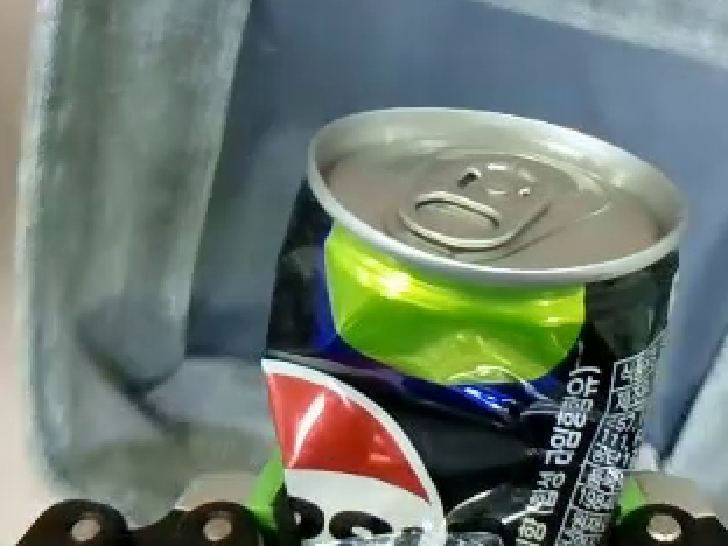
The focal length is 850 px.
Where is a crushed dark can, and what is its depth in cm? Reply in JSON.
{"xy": [479, 262], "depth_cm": 9.6}
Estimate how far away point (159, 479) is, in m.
0.293
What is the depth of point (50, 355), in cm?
25.1
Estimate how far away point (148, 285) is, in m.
0.302
